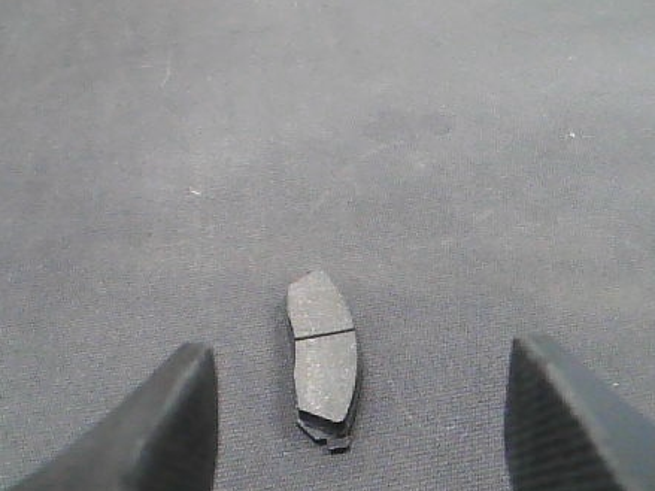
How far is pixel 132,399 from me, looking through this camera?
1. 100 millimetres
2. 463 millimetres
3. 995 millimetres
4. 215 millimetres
1.
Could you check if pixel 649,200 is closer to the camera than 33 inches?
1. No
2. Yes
2.
